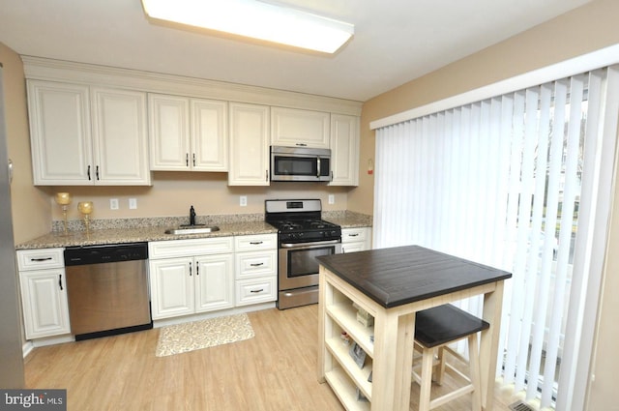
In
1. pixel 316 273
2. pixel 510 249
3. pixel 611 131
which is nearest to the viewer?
pixel 611 131

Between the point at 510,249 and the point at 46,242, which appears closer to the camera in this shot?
the point at 510,249

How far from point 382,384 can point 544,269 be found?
4.19 feet

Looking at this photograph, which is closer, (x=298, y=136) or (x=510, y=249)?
(x=510, y=249)

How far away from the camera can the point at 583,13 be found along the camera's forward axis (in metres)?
1.54

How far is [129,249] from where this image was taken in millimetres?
2455

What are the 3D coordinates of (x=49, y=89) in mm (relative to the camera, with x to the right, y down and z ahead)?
(-2306, -1031, 2398)

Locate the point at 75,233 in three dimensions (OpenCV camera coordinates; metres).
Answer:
(-2.32, 0.28, 2.69)

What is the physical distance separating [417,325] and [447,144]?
1586mm

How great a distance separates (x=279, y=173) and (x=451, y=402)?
2.61m

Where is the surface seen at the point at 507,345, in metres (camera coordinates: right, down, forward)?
(1.42, 1.01, 1.94)

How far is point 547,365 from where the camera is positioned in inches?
66.2

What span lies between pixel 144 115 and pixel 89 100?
1.47 ft

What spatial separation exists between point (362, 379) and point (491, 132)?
1.93m

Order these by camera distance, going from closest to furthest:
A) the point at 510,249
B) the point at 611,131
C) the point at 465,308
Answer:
the point at 611,131
the point at 510,249
the point at 465,308

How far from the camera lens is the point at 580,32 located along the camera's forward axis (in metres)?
1.55

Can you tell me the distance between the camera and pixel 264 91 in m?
3.08

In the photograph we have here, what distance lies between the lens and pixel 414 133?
108 inches

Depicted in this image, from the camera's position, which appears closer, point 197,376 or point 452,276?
point 452,276

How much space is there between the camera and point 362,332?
1582mm

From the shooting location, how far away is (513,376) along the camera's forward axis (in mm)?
1922

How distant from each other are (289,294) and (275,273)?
0.30 metres

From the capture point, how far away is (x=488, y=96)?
77.5 inches
